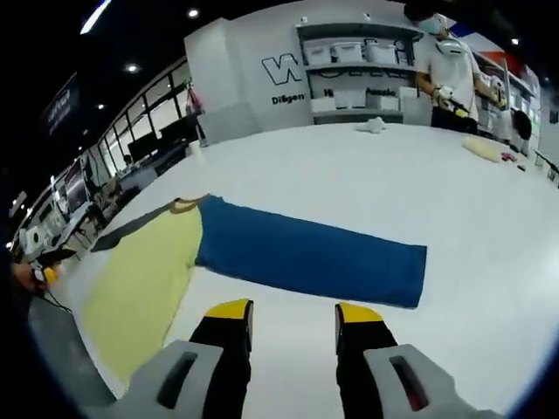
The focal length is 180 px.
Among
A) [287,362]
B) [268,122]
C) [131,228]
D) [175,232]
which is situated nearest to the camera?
[287,362]

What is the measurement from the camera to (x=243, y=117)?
4.131ft

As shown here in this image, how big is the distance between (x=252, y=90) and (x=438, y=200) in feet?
8.955

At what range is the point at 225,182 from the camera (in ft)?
1.586

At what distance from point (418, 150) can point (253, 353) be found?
0.632m

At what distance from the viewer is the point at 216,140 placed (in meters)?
1.147

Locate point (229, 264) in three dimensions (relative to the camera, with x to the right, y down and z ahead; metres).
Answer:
(-0.082, 0.063, 0.237)

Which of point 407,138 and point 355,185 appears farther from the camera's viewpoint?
point 407,138

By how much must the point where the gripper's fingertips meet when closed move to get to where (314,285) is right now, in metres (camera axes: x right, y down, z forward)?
(0.016, 0.017, 0.065)

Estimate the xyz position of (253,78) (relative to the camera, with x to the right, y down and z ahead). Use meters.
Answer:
(-0.511, -1.992, 2.028)

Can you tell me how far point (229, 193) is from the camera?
0.419 m

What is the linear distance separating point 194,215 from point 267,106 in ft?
8.229

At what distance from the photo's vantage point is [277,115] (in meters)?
2.362

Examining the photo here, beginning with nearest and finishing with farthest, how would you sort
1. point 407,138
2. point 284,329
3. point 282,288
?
point 284,329, point 282,288, point 407,138

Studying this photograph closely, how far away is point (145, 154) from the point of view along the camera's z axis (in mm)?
2157

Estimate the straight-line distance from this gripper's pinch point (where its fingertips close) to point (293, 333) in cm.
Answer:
6.1

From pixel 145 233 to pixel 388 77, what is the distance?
288.6 centimetres

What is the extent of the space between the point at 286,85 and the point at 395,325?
2.738 m

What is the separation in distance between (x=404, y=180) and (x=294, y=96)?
2.435 meters

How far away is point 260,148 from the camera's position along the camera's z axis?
0.695m

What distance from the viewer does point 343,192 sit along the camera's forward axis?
1.079ft

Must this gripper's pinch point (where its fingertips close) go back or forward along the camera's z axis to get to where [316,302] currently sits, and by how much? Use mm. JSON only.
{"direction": "forward", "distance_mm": 49}

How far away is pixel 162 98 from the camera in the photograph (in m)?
2.663

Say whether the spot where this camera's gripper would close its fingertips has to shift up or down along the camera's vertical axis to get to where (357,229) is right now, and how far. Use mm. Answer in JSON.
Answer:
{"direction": "up", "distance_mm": 41}

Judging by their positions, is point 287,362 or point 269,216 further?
point 269,216

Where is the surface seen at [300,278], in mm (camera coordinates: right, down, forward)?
(12, 68, 202)

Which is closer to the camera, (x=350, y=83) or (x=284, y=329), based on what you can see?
(x=284, y=329)
